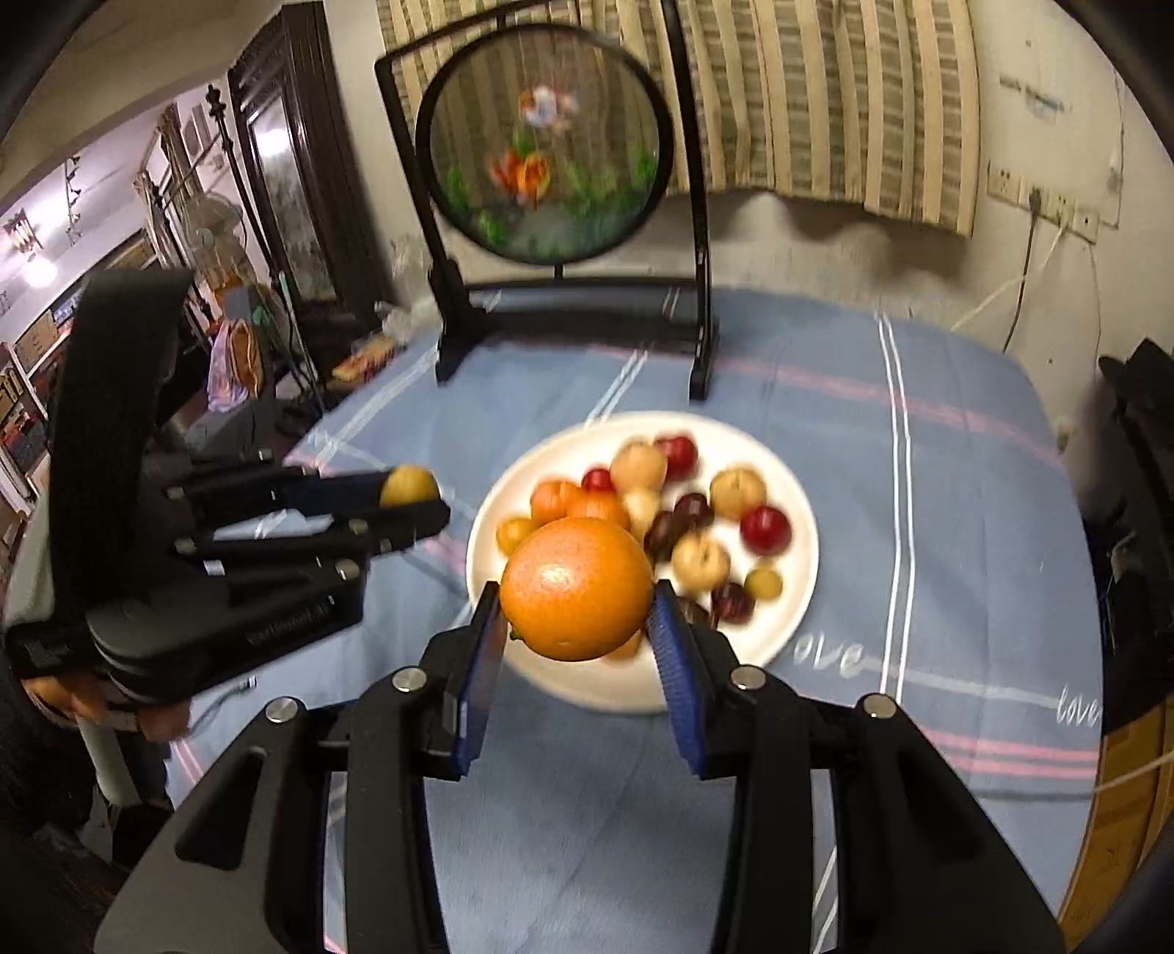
### Before I do anything, I need to know how wide the orange at (577, 584) is. Give it in mm. Roughly is fine.
37 millimeters

### Tell me: the white plate or the dark purple fruit at (695, 505), which is nearer the camera?
The white plate

### Depth to the orange at (577, 584), please. Give it in mm. Roughly is fine.
102 millimeters

